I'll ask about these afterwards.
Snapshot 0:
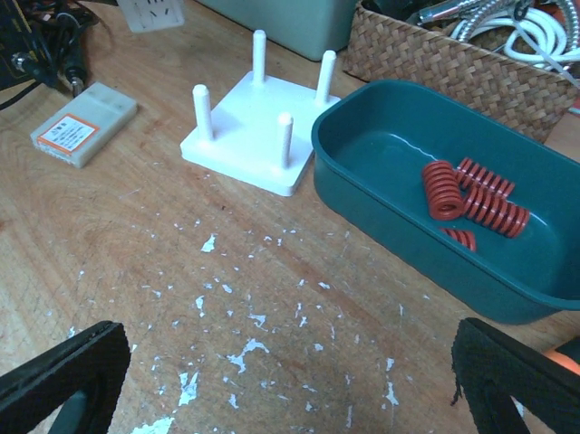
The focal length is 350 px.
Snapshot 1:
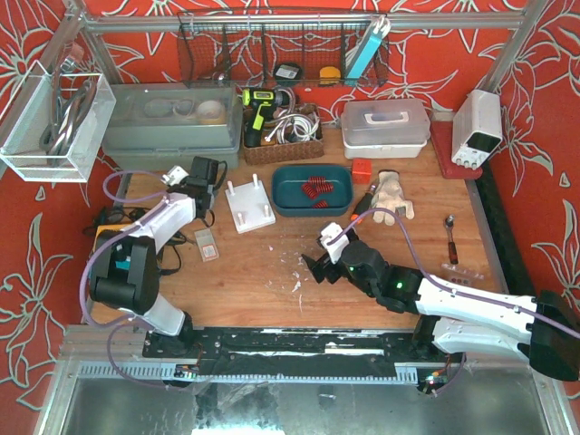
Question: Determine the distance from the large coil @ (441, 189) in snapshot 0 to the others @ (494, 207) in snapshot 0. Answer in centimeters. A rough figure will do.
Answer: 5 centimeters.

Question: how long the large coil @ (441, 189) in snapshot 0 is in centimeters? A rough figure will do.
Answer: 6 centimeters.

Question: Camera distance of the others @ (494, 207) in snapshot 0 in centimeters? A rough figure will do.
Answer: 31 centimeters.

